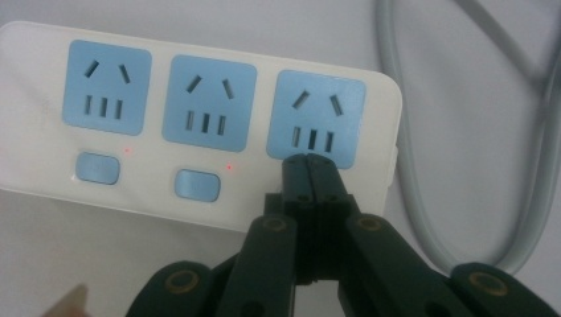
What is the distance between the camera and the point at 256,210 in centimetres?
11.3

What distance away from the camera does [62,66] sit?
115 millimetres

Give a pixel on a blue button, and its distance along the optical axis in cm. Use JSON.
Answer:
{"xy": [196, 184], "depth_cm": 11.4}

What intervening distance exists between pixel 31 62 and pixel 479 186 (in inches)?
8.05

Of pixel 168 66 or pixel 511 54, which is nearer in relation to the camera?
pixel 168 66

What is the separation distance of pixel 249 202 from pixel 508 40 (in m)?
0.14

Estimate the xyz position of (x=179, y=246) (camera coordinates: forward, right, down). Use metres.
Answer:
(0.146, -0.051, 0.045)

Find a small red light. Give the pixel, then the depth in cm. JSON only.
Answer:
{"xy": [228, 167], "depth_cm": 11.3}

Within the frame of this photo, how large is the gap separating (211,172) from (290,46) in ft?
0.24

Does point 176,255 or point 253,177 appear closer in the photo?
point 253,177

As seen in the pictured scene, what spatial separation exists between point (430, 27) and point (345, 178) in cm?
8.7

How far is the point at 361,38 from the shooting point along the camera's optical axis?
13.8cm

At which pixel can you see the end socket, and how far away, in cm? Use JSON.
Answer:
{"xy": [315, 120], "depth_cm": 11.0}

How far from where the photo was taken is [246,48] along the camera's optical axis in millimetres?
141

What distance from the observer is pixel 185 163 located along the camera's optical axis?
0.11 meters

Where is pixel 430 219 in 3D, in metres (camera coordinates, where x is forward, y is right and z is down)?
(0.138, 0.073, 0.030)

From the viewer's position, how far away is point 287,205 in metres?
0.07

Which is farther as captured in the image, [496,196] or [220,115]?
[496,196]

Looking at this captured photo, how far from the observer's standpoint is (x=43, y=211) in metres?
0.15

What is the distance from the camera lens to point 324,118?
0.11 meters
